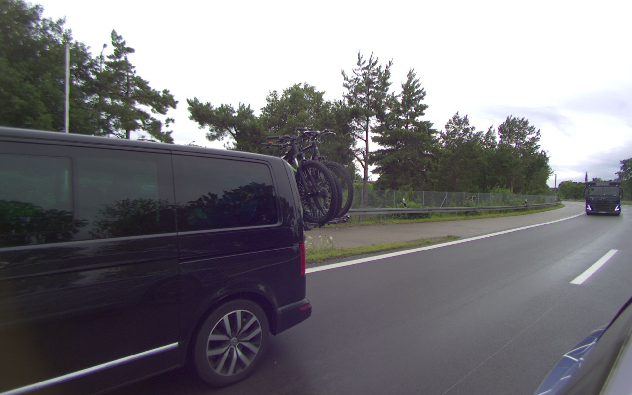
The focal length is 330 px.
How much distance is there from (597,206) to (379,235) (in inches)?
1146

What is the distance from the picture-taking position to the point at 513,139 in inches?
1781

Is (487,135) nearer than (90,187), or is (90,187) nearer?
(90,187)

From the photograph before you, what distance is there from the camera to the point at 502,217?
23417 millimetres

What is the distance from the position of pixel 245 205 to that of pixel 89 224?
106cm

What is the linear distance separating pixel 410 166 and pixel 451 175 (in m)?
10.7

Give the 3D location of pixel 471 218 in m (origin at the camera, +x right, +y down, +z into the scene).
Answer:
(10.75, 1.61, 21.99)

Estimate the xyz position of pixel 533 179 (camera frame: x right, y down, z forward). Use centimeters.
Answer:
(3879, -246, 5723)

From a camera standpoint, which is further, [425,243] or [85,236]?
[425,243]

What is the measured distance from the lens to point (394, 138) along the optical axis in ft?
87.8

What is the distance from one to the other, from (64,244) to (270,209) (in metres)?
1.42

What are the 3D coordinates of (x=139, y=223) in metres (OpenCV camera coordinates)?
(-1.11, 0.19, 2.10)

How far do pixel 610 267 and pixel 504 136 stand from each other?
146ft

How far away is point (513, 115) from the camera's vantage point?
45381 mm

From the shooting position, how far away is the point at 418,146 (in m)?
29.6

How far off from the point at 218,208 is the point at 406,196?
20.2 m

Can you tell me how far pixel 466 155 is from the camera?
35017mm

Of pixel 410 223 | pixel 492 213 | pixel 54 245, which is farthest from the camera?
pixel 492 213

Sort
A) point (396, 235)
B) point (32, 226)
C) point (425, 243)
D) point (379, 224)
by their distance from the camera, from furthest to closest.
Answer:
point (379, 224)
point (396, 235)
point (425, 243)
point (32, 226)

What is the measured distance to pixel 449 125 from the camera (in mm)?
34846

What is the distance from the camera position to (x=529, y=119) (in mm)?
44669

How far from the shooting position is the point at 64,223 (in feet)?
6.42

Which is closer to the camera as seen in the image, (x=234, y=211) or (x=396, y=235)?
(x=234, y=211)
